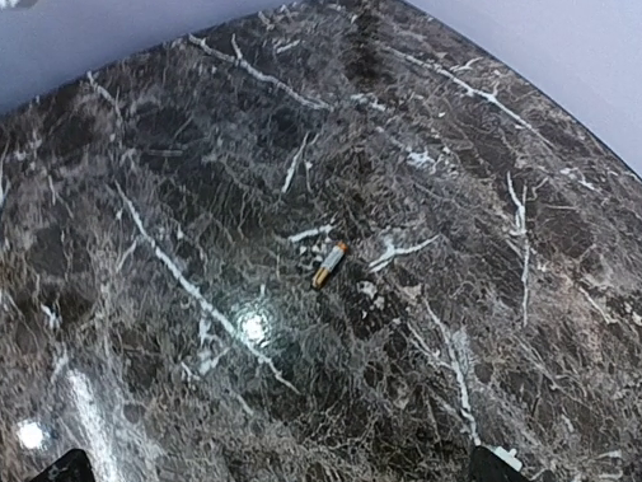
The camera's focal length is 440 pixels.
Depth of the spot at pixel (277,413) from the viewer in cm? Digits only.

28.0

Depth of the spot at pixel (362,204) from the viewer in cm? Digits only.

39.0

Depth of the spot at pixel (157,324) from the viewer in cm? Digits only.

31.6

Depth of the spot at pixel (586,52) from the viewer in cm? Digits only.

44.2

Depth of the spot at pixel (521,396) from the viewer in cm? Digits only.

28.8

